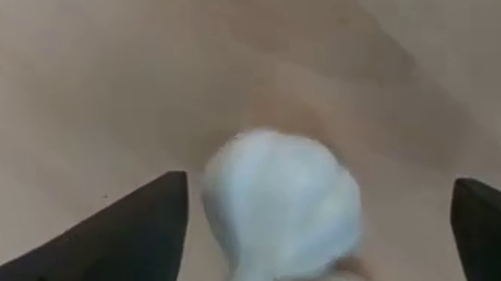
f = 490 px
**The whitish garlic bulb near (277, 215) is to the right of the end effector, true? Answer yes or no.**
No.

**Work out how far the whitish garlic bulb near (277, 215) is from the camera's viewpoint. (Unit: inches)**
4.0in.

